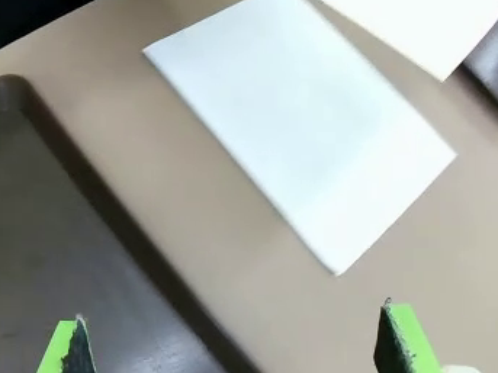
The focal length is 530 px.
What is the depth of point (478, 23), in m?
0.311
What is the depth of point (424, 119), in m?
0.568
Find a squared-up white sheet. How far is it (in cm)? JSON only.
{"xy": [318, 129], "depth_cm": 53.3}
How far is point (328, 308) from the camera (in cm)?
45.3
